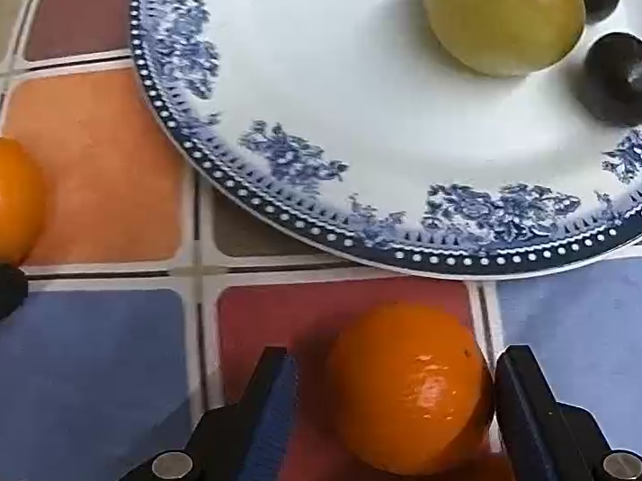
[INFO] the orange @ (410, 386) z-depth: 0.104 m
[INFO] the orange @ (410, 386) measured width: 0.034 m
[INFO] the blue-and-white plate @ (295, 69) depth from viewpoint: 0.166 m
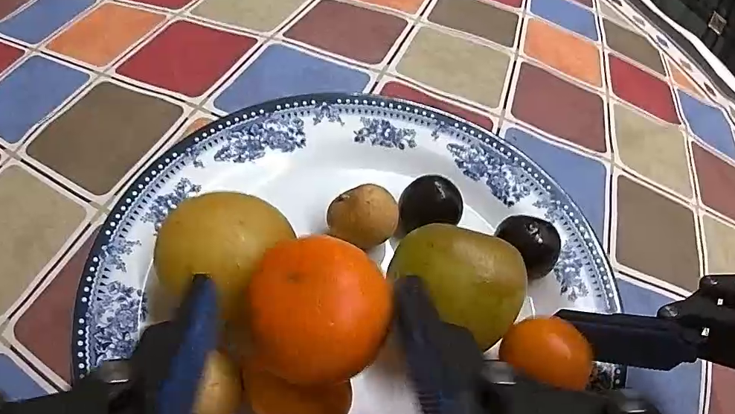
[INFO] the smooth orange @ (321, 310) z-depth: 0.101 m
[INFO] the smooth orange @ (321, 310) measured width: 0.035 m
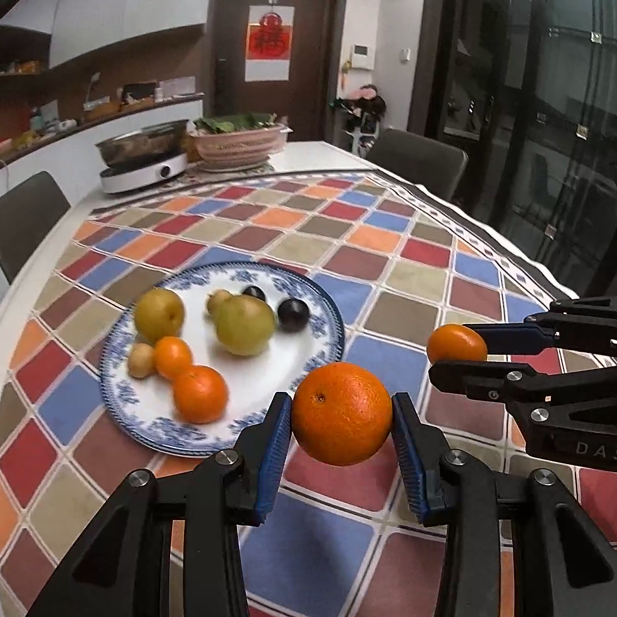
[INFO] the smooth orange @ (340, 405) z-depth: 0.100 m
